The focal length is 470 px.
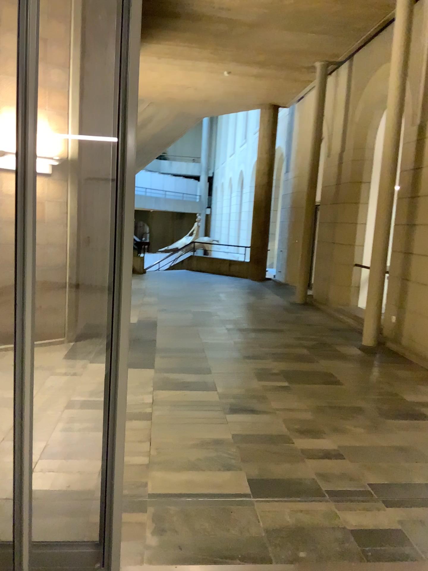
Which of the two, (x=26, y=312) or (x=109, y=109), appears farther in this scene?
(x=109, y=109)

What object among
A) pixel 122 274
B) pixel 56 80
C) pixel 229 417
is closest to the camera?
pixel 56 80

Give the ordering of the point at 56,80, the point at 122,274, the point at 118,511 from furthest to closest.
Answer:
the point at 118,511 → the point at 122,274 → the point at 56,80

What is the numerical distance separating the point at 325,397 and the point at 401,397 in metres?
0.77

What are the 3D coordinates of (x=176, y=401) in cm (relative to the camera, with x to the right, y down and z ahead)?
(-32, 106, 411)

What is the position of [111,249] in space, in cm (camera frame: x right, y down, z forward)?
(-38, -11, 176)

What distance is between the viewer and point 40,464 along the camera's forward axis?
1.67m

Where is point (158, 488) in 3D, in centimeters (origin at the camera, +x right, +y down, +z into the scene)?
(-32, 121, 275)

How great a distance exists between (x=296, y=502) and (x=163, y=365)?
8.28ft

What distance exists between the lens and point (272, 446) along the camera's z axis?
11.1 ft

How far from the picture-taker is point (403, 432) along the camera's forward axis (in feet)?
12.4

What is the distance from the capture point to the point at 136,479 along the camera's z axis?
2.85m

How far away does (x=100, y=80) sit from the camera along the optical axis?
181 cm

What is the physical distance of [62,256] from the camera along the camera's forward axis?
1637 mm

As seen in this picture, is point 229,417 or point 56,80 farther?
point 229,417

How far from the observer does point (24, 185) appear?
56.9 inches

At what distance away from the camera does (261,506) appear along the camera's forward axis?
2639mm

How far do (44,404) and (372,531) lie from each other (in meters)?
1.88

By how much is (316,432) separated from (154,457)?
4.24ft

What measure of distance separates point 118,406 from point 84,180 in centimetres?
88

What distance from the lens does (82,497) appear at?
101 inches

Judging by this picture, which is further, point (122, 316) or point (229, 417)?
point (229, 417)

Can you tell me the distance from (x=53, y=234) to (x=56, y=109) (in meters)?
0.40
